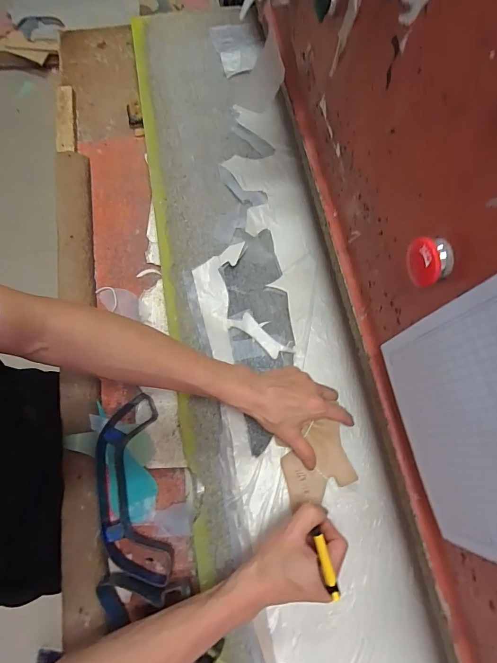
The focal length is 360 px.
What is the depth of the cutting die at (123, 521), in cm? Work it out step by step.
Edges: (137, 395), (160, 587)
Real size ≈ 26.0 cm
Size in pixels = sqrt((160 - 137)^2 + (587 - 395)^2) = 193 px
Distance from the camera = focal length * real size / size in pixels = 360 * 26.0 / 193 = 48.5 cm
